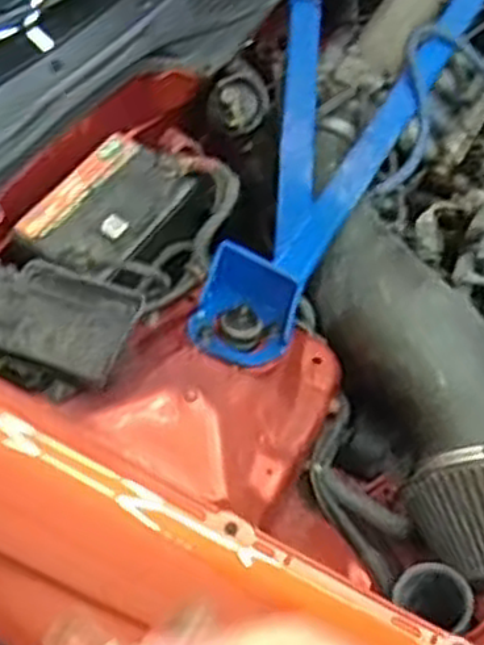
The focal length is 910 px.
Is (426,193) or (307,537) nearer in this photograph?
(307,537)

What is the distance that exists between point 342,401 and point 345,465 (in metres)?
0.127

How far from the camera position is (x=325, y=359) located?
1048 millimetres

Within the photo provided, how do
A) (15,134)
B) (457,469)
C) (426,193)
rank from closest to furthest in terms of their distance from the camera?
(457,469) < (15,134) < (426,193)

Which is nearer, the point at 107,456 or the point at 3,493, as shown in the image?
the point at 107,456

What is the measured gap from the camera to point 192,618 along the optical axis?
1.205ft

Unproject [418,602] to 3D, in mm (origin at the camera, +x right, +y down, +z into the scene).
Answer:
(206, 325, 1058)

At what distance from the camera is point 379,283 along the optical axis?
1036 mm

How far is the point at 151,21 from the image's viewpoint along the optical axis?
111.5 cm

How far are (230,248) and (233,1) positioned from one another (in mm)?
392

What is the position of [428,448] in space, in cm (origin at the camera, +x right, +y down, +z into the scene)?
(21.4, 14.5, 104.1)

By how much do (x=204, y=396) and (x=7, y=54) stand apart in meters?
0.743

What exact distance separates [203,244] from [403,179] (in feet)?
0.994

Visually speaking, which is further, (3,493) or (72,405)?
(3,493)

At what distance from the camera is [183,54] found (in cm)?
111.1

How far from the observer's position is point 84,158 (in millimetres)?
1102

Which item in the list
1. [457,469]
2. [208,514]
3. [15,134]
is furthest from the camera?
[15,134]

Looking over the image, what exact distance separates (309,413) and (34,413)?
29.9 centimetres

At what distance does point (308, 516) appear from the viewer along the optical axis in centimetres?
102.1

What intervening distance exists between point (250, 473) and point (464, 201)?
469mm

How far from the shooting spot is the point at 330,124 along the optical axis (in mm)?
1196

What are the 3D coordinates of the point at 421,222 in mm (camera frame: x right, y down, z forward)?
(238, -133, 1192)

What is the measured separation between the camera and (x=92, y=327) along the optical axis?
3.159 ft
